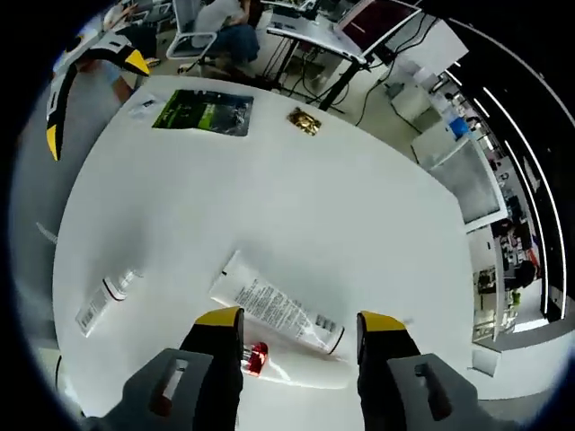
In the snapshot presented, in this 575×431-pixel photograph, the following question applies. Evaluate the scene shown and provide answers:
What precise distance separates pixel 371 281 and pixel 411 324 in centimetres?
15.7

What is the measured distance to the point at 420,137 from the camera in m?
2.170

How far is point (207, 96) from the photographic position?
9.90 inches

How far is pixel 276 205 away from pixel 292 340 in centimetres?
17.1

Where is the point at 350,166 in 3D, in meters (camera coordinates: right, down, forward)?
(0.098, -0.112, 0.341)

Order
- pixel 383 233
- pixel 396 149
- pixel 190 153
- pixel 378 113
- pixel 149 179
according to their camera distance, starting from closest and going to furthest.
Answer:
pixel 149 179 < pixel 190 153 < pixel 383 233 < pixel 396 149 < pixel 378 113

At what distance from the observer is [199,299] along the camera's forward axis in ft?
0.565

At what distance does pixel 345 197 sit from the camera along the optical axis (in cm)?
30.6

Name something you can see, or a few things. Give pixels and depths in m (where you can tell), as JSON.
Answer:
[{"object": "printed white tube", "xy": [278, 310], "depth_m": 0.186}, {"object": "red-capped tube", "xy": [255, 357], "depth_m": 0.146}, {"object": "white bottle", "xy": [108, 297]}]

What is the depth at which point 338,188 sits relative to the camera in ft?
1.004

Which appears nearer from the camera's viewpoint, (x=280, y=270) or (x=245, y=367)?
(x=245, y=367)

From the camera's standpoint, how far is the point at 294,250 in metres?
0.238

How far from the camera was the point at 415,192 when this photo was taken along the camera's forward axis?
438 millimetres

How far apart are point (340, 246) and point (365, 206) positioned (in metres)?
0.097

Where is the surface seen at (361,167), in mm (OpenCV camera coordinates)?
(125, -117, 356)

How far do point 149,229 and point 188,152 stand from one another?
116 millimetres

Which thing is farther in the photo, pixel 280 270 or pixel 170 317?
pixel 280 270

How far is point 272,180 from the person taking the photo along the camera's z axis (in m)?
0.256
